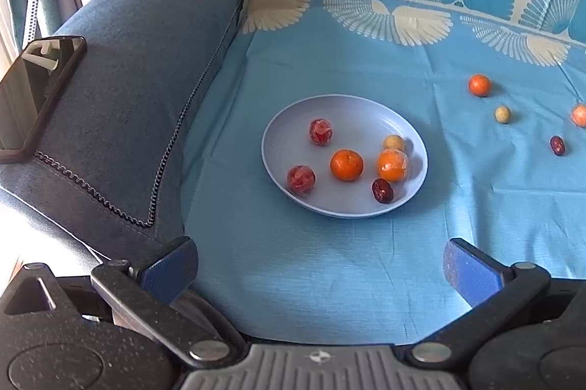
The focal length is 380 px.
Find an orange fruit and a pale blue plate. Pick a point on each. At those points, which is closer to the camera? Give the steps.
Orange fruit: pixel (347, 164), depth ≈ 42.8 cm
Pale blue plate: pixel (360, 123), depth ≈ 50.3 cm
Depths: 42.8 < 50.3
Closer to the camera: orange fruit
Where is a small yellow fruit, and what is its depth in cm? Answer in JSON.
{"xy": [391, 141], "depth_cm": 46.8}
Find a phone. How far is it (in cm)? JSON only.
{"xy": [5, 134], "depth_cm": 22.7}
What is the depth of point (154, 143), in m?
0.366
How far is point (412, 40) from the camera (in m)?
0.684
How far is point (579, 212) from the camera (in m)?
0.427
